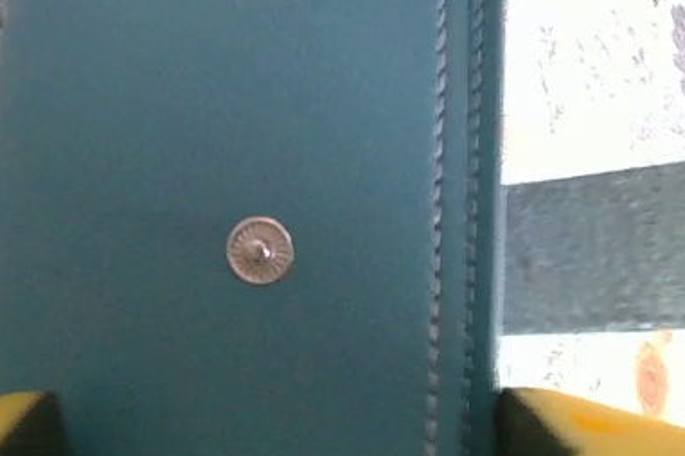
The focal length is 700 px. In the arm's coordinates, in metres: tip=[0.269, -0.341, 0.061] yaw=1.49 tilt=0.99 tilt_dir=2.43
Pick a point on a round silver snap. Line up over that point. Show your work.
Round silver snap: at (261, 252)
Spot straight below the gripper: (274, 424)
Gap right in the picture ≈ -0.006 m
Gap up in the picture ≈ 0.022 m
Picture right, in the arm's axes = (cos(yaw), sin(yaw)) = (cos(1.49), sin(1.49)) = (0.081, 0.997)
Picture up, in the arm's axes = (-sin(yaw), cos(yaw)) = (-0.997, 0.081)
Move = gap right × picture right + gap up × picture up = -0.006 × (0.081, 0.997) + 0.022 × (-0.997, 0.081) = (-0.022, -0.004) m
Goal = tip + move = (0.269, -0.341) + (-0.022, -0.004) = (0.247, -0.345) m
Distance to move = √((-0.022)² + (-0.004)²) = 0.022 m
Already lined up (within 0.02 m)? 0.022 ≥ 0.02, so no
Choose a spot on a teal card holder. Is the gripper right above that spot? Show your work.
Teal card holder: at (274, 383)
Spot straight below the gripper: (274, 424)
Gap right in the picture ≈ -0.003 m
Gap up in the picture ≈ 0.006 m
Picture right, in the arm's axes = (cos(yaw), sin(yaw)) = (cos(1.49), sin(1.49)) = (0.081, 0.997)
Picture up, in the arm's axes = (-sin(yaw), cos(yaw)) = (-0.997, 0.081)
Move = gap right × picture right + gap up × picture up = -0.003 × (0.081, 0.997) + 0.006 × (-0.997, 0.081) = (-0.006, -0.003) m
Goal = tip + move = (0.269, -0.341) + (-0.006, -0.003) = (0.263, -0.344) m
Distance to move = √((-0.006)² + (-0.003)²) = 0.007 m
Lined up (within 0.02 m)? 0.007 < 0.02, so yes
